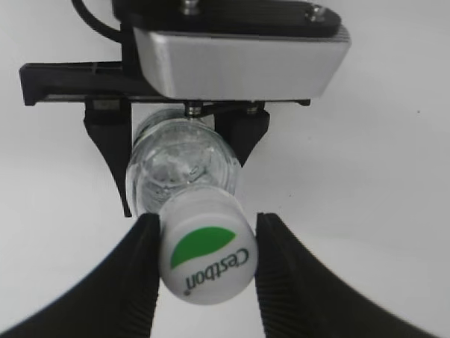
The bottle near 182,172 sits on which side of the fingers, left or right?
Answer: Left.
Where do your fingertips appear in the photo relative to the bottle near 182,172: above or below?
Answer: Below.
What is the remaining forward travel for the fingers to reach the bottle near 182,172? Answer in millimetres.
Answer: 53 mm.
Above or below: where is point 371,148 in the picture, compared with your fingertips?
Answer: Above.
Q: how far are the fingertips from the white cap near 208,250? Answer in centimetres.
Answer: 1.0 cm.
